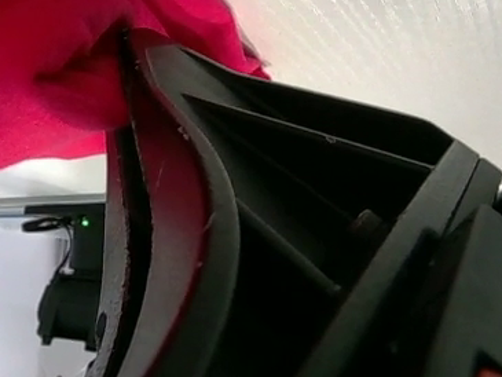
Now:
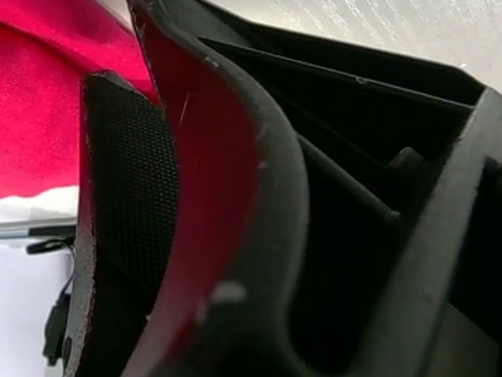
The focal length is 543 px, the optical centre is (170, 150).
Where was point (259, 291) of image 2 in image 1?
on the gripper
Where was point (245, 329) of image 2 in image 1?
on the gripper
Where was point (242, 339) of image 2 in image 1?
on the gripper
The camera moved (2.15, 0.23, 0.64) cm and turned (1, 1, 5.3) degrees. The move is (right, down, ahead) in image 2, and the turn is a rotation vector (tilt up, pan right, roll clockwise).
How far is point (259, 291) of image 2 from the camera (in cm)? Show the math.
Match in image 1: it moves with the camera, so can't triangulate
Depth by eye ≈ 5.0 cm
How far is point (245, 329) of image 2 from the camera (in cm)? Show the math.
Match in image 1: it moves with the camera, so can't triangulate
Depth by eye ≈ 4.8 cm
